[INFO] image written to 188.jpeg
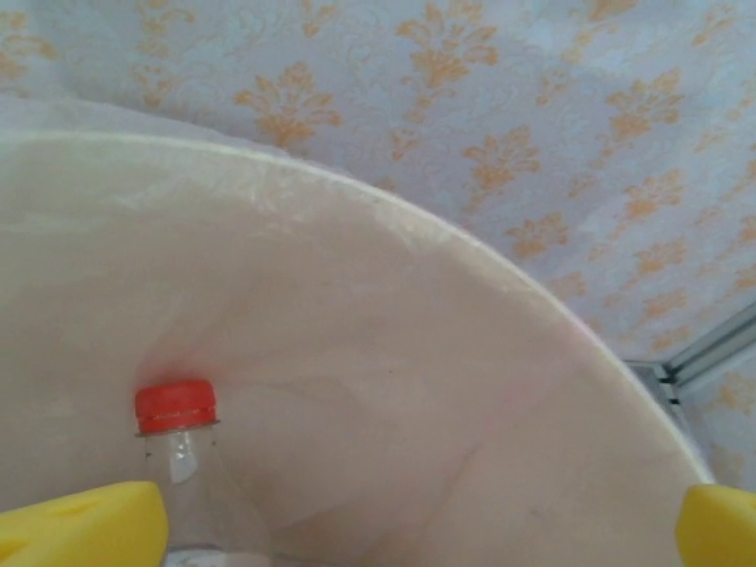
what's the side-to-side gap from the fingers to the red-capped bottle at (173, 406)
10 cm left
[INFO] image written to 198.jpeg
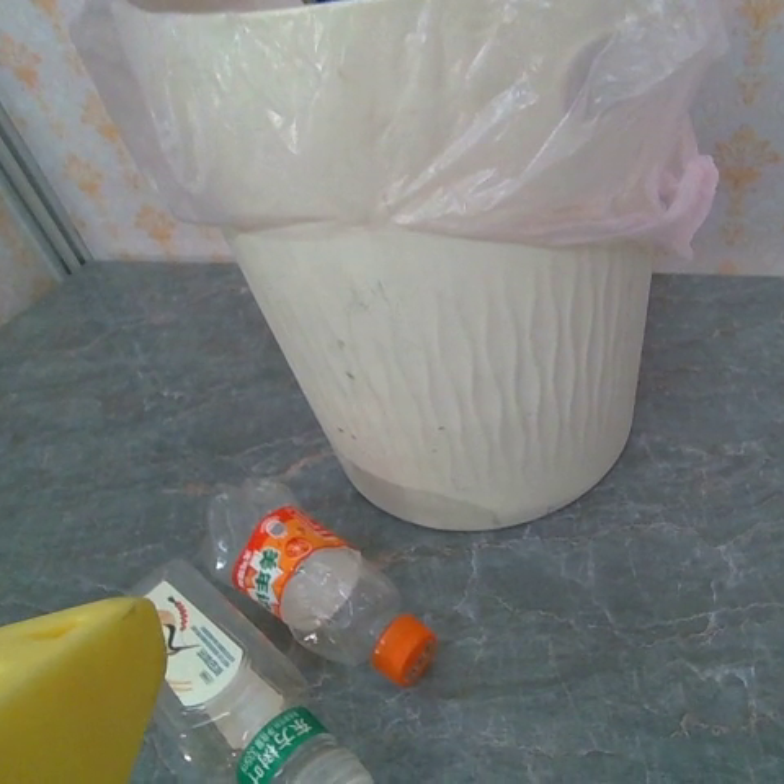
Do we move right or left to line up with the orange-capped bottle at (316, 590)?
left
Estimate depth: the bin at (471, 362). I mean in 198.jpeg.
roughly 29 cm
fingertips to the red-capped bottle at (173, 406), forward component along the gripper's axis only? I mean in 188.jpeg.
roughly 10 cm
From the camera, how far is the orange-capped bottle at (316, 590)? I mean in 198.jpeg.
roughly 32 cm
